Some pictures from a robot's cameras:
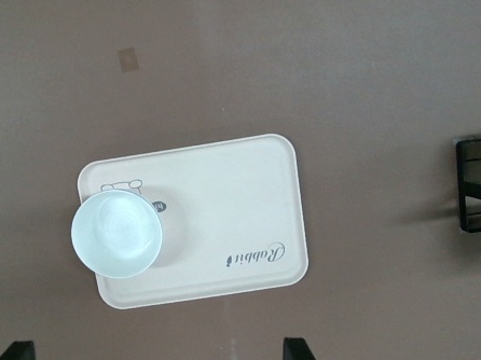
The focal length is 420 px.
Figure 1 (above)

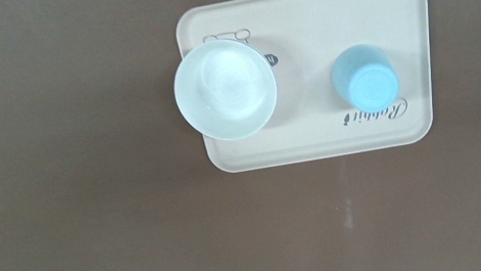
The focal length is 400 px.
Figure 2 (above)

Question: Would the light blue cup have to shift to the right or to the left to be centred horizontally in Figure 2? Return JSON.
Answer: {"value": "left"}

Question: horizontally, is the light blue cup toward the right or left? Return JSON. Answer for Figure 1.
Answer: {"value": "left"}

